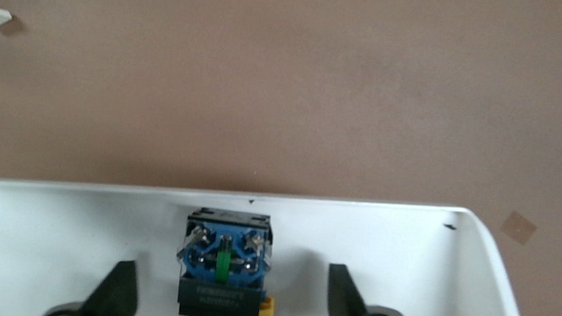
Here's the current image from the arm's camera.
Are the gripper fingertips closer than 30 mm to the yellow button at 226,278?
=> yes
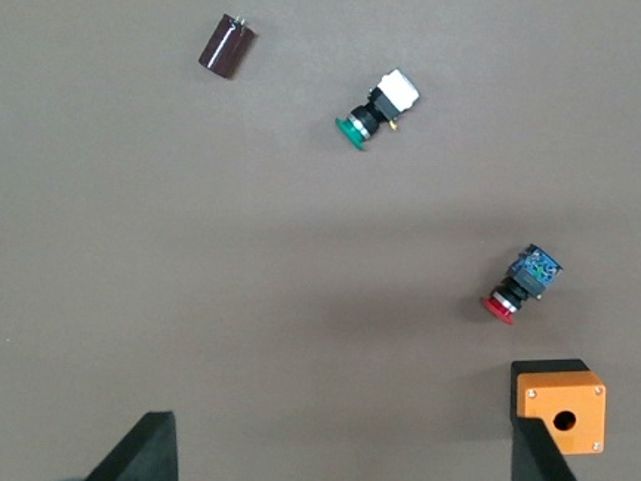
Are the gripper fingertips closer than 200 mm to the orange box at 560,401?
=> no
